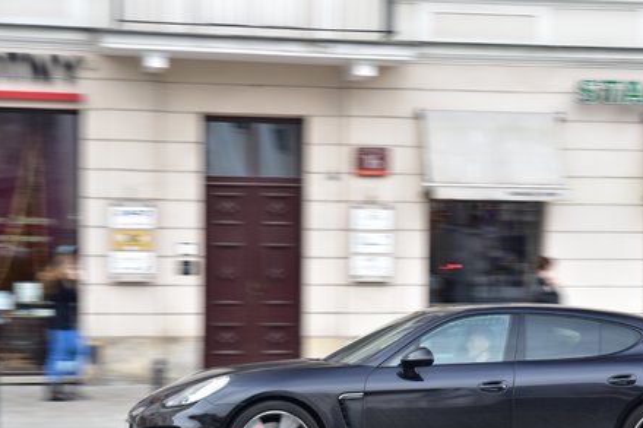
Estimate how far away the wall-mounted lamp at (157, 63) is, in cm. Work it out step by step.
Opposite edges: (139, 62), (170, 62)
Real size ≈ 37.6 cm
Apparent size = 170 - 139 = 31 px
Focal length ≈ 1220 px
Depth = focal length * real size / apparent size = 1220 * 37.6 / 31 = 1479.7 cm
